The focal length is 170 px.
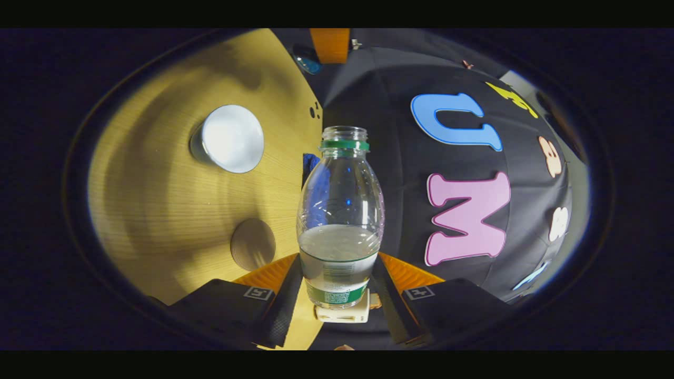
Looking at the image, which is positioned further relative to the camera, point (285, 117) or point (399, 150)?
point (399, 150)

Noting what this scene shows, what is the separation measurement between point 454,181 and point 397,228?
0.261 m

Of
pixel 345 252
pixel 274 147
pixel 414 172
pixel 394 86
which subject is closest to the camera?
pixel 345 252

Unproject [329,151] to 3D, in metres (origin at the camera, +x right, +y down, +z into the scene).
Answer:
(-0.005, -0.030, 0.103)

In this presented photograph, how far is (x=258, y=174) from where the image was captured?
229mm

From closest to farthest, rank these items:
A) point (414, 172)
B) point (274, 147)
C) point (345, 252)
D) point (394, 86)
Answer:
point (345, 252) → point (274, 147) → point (394, 86) → point (414, 172)

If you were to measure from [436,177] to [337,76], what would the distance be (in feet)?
1.572

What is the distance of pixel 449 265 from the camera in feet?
1.509

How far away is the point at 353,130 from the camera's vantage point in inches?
3.91

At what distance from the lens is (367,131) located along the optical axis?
0.491 metres

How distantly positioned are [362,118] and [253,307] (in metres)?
0.542

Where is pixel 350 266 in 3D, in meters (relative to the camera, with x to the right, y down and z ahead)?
(0.009, 0.056, 0.103)

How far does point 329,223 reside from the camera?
3.92 inches

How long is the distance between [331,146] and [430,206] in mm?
497

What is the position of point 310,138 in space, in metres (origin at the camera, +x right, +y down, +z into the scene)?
(-0.074, -0.170, 0.431)

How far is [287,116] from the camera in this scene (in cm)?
30.4

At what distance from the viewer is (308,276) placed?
0.118 metres

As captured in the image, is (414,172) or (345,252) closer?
(345,252)

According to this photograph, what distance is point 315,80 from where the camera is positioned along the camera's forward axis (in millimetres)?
426

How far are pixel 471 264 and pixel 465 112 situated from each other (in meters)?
0.606

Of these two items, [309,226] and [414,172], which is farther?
[414,172]

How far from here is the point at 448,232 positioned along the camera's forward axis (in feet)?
1.520

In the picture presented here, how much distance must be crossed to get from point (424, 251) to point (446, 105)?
0.552 m
